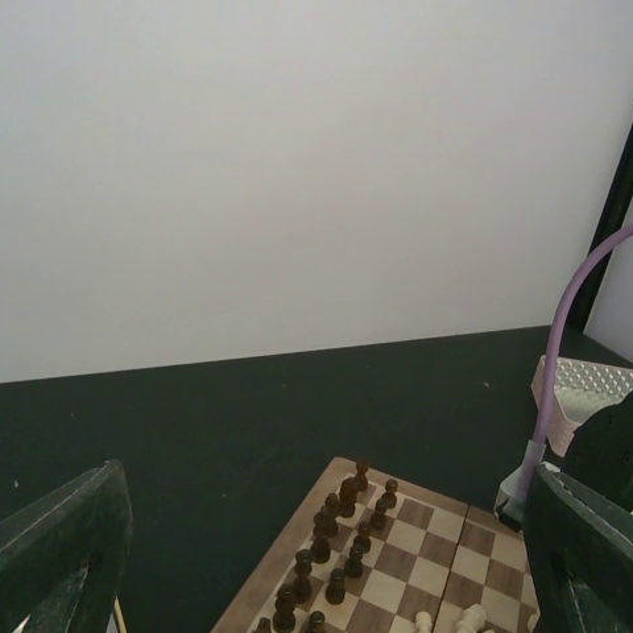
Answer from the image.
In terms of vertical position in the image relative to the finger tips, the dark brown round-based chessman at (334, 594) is further down.
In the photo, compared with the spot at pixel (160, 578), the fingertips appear higher.
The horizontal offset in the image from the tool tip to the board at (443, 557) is 10cm to the right.
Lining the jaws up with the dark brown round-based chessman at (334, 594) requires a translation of 0cm to the right and 29cm down.
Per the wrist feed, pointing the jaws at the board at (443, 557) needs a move down.
